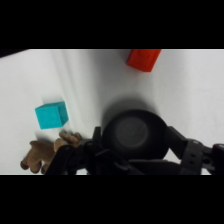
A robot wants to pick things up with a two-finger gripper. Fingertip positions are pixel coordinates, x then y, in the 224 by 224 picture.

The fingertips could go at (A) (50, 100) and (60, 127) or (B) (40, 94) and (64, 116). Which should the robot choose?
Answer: A

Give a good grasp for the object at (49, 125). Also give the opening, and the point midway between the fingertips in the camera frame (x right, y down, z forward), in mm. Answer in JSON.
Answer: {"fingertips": [[49, 98], [58, 129]], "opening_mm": 88, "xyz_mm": [-156, 3, 326]}

